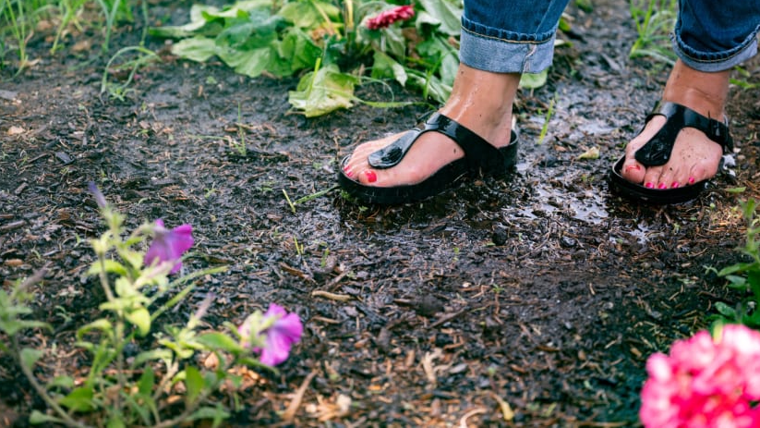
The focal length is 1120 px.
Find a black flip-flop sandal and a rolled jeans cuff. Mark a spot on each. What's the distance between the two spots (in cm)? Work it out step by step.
Black flip-flop sandal: pixel (444, 176), depth ≈ 151.3 cm
Rolled jeans cuff: pixel (505, 53), depth ≈ 142.3 cm
Gap across the image ≈ 17.4 cm
Depth gap = 151.3 − 142.3 = 9.0 cm
Straight-line distance = √(gap across the image² + depth gap²) = √(17.4² + 9.0²) = 19.6 cm
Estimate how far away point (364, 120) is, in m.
1.728
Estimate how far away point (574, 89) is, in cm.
187.6
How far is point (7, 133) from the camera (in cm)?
162.2
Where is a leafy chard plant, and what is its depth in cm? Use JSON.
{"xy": [334, 34], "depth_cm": 183.6}
